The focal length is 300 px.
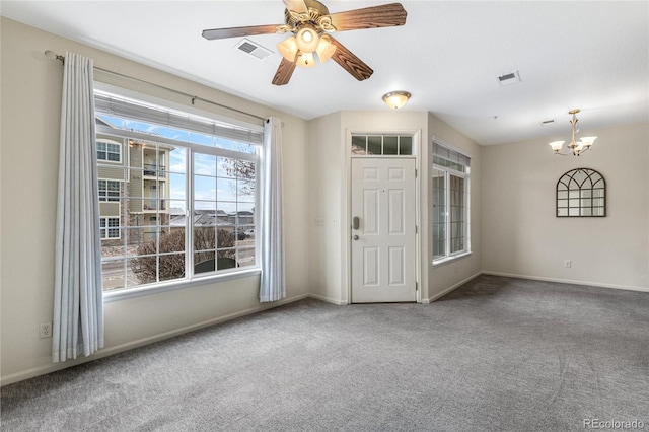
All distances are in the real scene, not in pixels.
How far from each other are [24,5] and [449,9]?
298 cm

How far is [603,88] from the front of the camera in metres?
3.46

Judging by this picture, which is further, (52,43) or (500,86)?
(500,86)

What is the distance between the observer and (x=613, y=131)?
4.98 metres

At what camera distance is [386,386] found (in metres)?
2.15

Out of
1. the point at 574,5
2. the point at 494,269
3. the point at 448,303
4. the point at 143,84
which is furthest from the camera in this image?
the point at 494,269

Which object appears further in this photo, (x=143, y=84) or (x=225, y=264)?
(x=225, y=264)

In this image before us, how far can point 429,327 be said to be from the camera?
10.9 feet

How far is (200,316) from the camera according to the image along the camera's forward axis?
131 inches

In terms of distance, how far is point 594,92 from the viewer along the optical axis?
141 inches

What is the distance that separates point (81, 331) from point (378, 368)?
2415 millimetres

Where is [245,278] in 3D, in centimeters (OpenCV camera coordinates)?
(-98, 78, 378)

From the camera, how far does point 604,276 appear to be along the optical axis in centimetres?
511

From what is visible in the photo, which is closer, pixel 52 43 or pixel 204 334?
pixel 52 43

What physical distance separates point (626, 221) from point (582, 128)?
1.67 metres

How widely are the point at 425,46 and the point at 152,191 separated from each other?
2928 millimetres

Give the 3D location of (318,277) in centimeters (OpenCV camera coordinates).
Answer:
(-8, 91, 450)

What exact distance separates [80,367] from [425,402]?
2682 millimetres

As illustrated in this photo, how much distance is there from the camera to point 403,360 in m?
2.55

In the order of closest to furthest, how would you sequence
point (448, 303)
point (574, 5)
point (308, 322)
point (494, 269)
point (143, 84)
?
point (574, 5)
point (143, 84)
point (308, 322)
point (448, 303)
point (494, 269)

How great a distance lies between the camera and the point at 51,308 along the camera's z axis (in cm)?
239

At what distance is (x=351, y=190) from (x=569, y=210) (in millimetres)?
4168

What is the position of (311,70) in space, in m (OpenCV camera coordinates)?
(-0.13, -1.45, 3.01)
